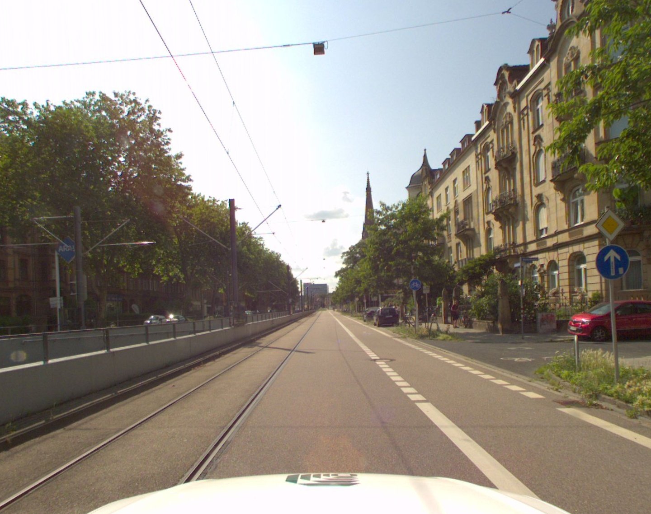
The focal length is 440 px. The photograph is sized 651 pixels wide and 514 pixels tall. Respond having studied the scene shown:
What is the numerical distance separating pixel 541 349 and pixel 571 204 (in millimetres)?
14447

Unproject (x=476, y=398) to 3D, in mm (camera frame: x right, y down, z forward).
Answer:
(2501, 2327, 7112)

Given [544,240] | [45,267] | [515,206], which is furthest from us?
[45,267]

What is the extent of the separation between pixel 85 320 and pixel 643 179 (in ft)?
76.4

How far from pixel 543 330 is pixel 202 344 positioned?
1562 cm

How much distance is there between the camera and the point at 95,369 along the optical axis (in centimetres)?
783

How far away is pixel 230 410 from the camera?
6533 mm

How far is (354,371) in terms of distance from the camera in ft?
34.0

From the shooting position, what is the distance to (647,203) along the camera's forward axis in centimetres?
2132

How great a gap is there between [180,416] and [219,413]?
0.56 meters

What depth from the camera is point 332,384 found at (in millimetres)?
8645

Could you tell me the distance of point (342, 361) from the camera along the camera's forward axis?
1253 cm

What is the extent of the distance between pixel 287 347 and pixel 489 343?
27.2ft

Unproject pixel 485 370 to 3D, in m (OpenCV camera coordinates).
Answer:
(3.83, 2.70, 10.36)

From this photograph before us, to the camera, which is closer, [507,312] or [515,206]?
[507,312]

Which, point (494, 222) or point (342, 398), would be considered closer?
point (342, 398)

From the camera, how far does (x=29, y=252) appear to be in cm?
4770

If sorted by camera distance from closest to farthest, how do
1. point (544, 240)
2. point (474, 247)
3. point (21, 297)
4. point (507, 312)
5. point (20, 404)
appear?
point (20, 404) < point (507, 312) < point (544, 240) < point (474, 247) < point (21, 297)

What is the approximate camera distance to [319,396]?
24.7 feet

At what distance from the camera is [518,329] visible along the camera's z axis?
68.9 feet

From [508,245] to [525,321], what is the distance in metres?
14.7

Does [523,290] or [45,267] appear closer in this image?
[523,290]

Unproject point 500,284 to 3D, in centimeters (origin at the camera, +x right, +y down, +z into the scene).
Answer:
(843, 139, 2142)
